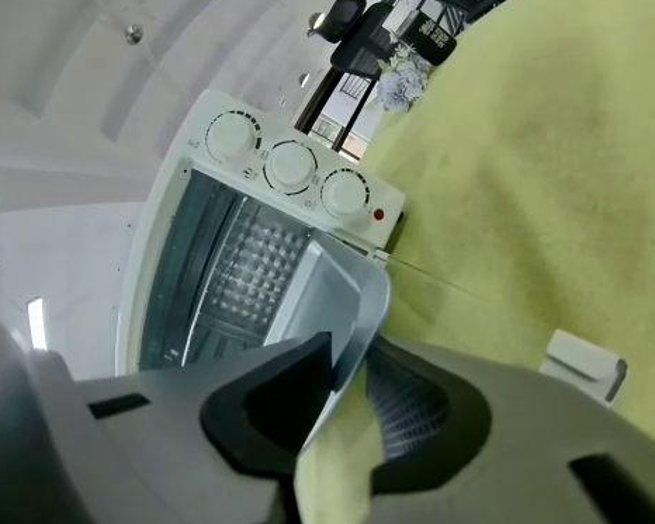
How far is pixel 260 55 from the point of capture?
332.3 centimetres

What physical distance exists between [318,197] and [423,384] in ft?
0.59

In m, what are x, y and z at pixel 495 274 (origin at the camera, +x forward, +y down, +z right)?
(0.124, 0.012, 0.117)

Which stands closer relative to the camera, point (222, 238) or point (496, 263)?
point (496, 263)

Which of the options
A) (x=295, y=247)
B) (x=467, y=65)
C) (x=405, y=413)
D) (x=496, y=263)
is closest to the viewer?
(x=405, y=413)

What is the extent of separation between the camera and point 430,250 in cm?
19.5

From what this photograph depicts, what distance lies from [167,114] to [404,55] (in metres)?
4.23

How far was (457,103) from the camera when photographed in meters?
0.22

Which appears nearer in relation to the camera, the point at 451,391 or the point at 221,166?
the point at 451,391

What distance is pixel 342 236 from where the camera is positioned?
0.745ft

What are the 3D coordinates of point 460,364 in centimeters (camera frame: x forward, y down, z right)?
(7.0, 4.1, 5.0)

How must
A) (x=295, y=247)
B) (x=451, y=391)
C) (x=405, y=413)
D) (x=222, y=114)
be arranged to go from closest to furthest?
(x=451, y=391) < (x=405, y=413) < (x=222, y=114) < (x=295, y=247)

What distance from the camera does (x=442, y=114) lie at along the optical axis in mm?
251

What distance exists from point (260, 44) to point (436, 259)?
18.568 feet

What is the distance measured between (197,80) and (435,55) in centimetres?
444.2

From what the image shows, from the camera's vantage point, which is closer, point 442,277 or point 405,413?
point 405,413

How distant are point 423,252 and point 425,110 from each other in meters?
0.30

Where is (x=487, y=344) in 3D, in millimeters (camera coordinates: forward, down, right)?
(114, 57, 101)

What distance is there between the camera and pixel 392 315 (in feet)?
0.69

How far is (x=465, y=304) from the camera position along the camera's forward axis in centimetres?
14.0

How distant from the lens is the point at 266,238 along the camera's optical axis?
0.45 metres

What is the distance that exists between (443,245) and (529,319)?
10.3 centimetres

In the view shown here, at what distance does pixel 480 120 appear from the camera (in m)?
0.17
